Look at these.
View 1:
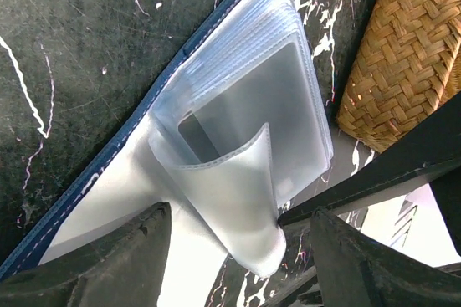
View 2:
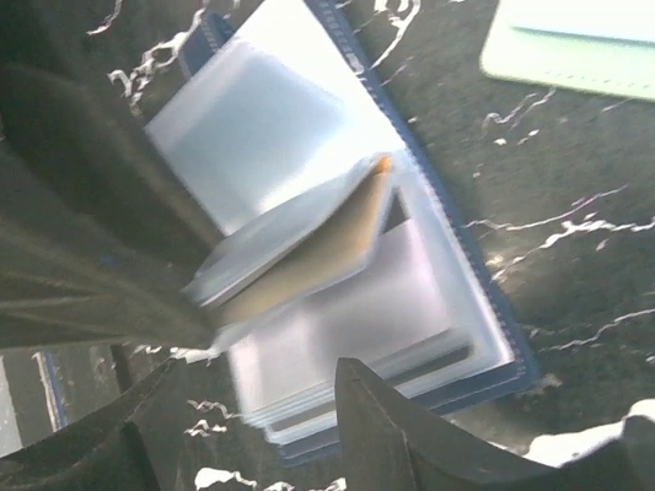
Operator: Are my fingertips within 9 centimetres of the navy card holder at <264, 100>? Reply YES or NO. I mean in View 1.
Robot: YES.
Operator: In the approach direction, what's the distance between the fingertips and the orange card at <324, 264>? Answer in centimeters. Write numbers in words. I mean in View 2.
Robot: Two centimetres.
